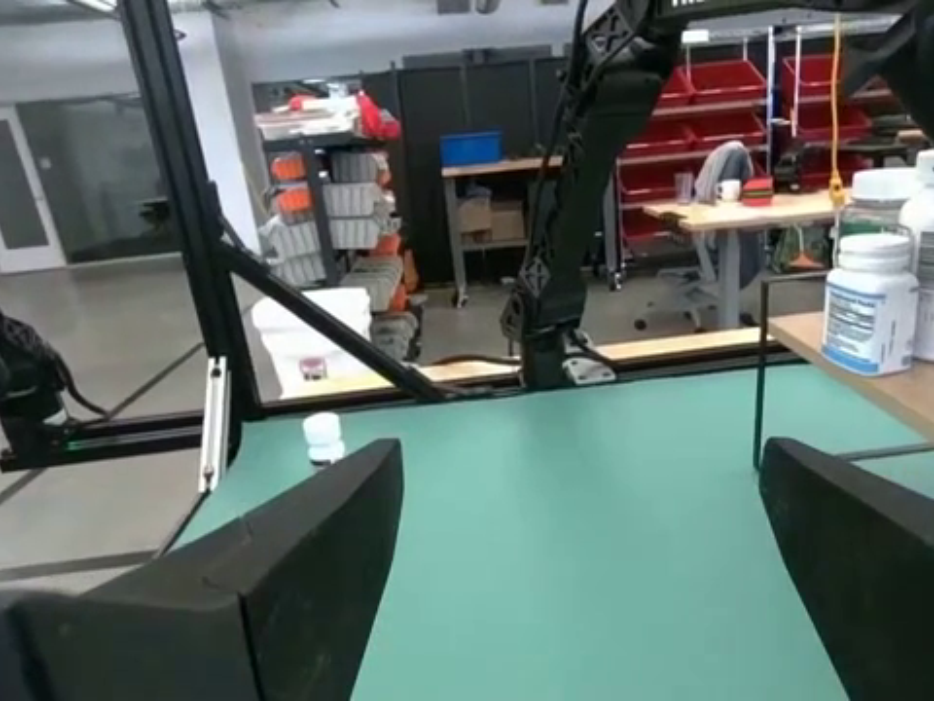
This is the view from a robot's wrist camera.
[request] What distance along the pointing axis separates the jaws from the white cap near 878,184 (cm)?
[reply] 36.0 centimetres
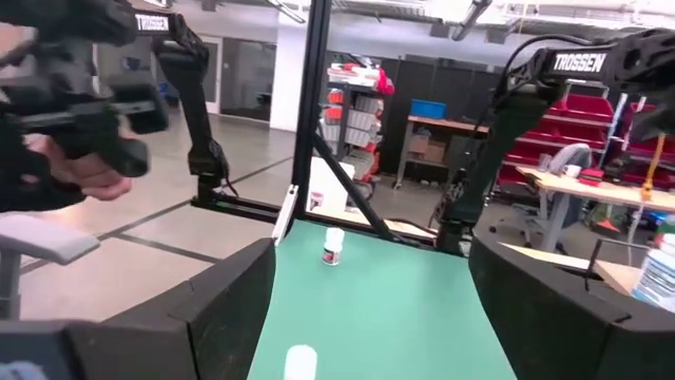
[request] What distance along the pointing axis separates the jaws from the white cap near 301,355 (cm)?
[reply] 17.7 centimetres
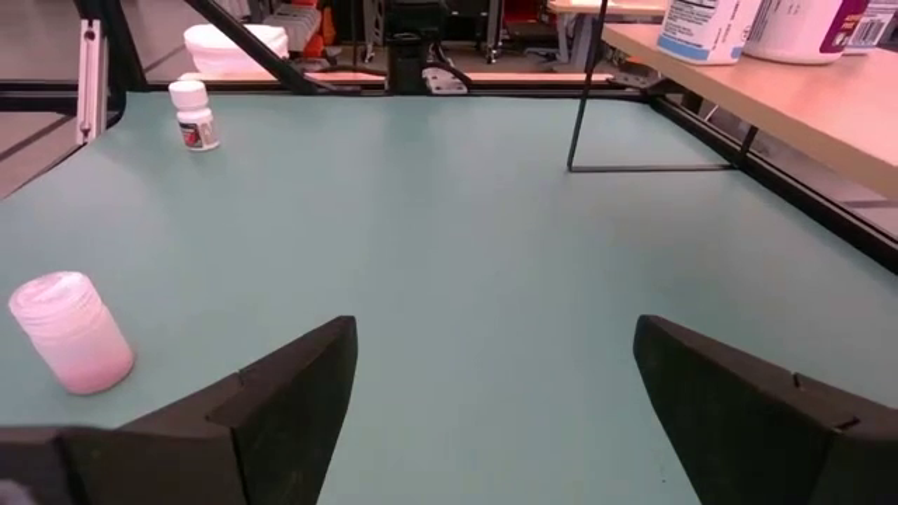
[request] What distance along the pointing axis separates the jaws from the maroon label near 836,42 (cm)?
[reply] 22.7 centimetres
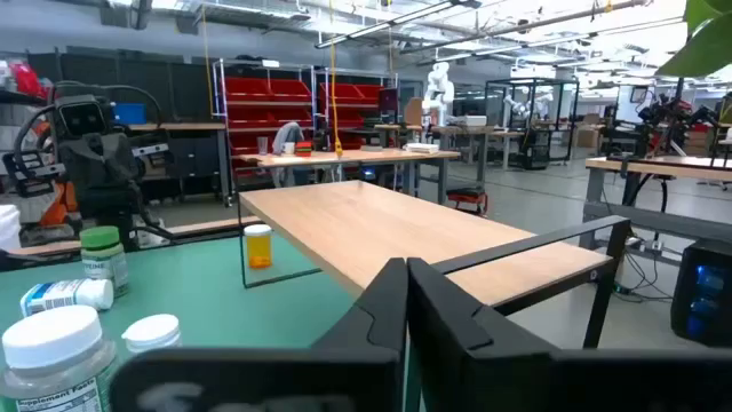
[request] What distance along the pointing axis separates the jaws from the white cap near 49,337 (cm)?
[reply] 9.7 centimetres
